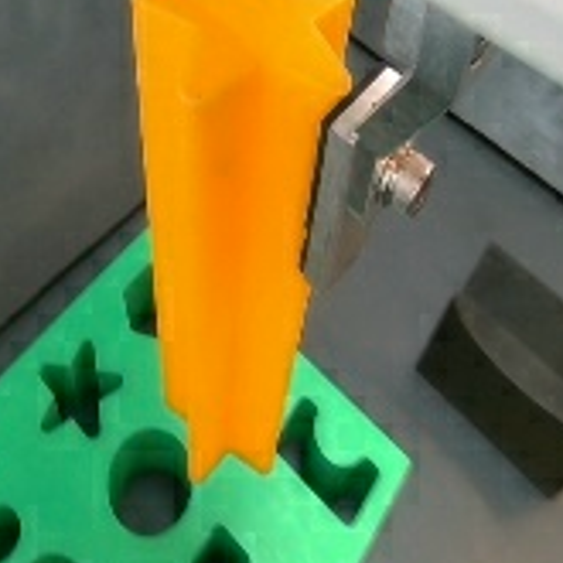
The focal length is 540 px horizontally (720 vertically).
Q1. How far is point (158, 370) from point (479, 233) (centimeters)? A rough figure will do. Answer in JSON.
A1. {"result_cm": 33}

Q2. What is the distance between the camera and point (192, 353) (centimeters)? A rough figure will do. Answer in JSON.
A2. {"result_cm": 17}

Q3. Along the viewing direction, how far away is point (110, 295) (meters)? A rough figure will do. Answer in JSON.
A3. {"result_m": 0.38}

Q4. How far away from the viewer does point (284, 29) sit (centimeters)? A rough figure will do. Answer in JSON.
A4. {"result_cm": 12}

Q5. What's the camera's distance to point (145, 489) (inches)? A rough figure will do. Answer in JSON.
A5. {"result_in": 14}

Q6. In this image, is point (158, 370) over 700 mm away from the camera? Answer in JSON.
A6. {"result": false}

